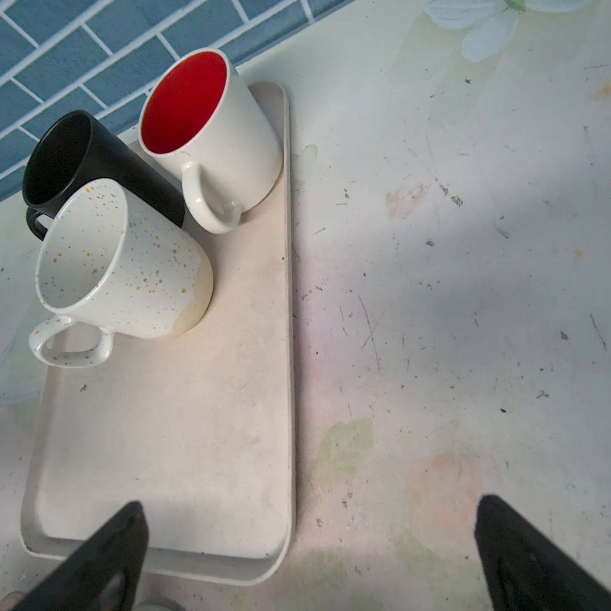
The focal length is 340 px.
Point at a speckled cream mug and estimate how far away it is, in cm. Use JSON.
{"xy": [123, 274], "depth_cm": 21.1}
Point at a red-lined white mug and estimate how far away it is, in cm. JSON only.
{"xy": [209, 136], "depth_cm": 22.9}
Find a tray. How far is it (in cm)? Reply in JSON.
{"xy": [168, 429], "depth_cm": 27.3}
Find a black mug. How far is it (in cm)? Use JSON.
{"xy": [52, 170], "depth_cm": 28.9}
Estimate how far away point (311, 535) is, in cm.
21.0
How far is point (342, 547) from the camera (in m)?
0.202
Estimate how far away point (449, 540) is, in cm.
18.1
